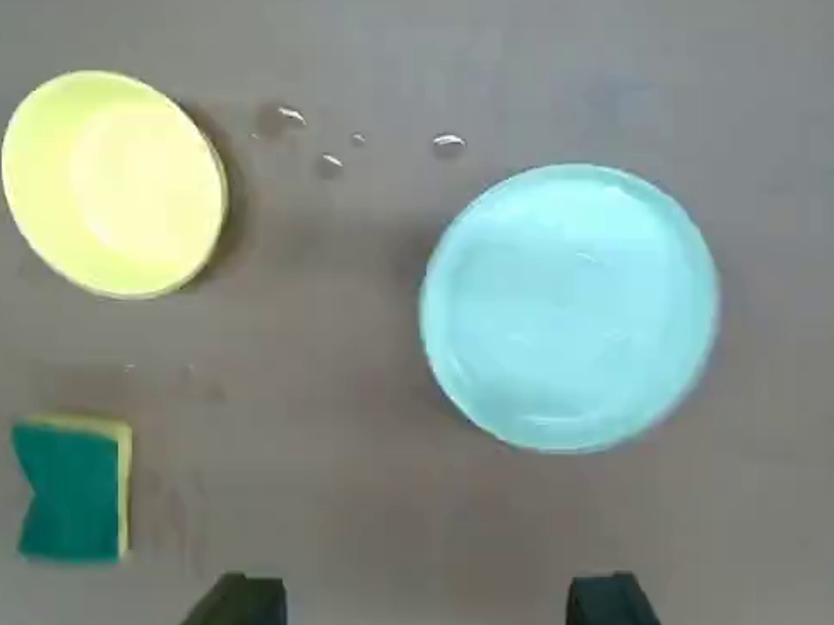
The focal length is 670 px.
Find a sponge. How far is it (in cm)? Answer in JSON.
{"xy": [74, 487], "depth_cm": 44.7}
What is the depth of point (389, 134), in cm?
39.6
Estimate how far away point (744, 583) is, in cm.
50.3
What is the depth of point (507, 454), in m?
0.467
